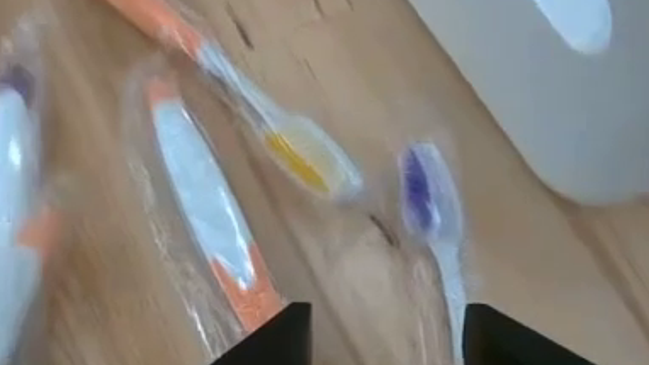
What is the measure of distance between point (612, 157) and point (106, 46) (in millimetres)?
148

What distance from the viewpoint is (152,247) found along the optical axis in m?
0.15

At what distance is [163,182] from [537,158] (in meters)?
0.11

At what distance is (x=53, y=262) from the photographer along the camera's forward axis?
148 millimetres

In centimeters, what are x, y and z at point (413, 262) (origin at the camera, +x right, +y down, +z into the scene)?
(2.6, 2.3, 15.8)

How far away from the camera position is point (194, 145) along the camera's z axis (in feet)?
0.53

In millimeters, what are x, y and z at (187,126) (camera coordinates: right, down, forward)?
(-39, -16, 163)

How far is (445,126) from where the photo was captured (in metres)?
0.17

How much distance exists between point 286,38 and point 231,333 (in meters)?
0.09

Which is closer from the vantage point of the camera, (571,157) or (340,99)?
(571,157)

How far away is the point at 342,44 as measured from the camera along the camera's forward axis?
181 mm

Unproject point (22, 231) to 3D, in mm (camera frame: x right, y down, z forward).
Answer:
(-80, 13, 147)

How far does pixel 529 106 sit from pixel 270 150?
0.238ft

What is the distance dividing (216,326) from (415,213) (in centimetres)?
6.5

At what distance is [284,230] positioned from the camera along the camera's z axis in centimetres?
15.9

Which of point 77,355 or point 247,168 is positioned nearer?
point 77,355

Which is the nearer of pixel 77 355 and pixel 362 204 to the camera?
pixel 77 355

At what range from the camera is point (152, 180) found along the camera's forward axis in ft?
0.53

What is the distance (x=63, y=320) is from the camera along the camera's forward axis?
146 mm

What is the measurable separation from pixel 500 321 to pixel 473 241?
0.07 meters

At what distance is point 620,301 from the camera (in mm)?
159
